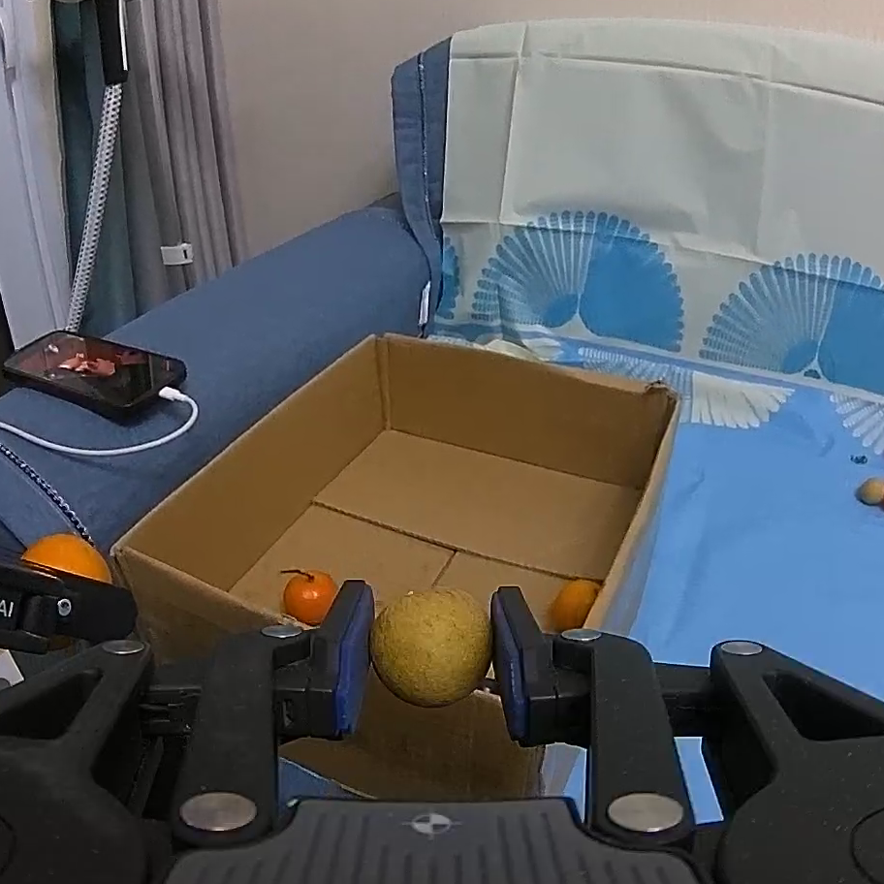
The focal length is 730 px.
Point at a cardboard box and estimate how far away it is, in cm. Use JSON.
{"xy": [422, 463], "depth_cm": 66.7}
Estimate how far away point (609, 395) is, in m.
0.594
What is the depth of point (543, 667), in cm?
10.0
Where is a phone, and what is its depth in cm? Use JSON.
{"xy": [104, 376], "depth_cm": 52.3}
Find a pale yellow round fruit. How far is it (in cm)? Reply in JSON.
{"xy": [432, 643], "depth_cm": 12.1}
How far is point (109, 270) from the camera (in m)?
1.020
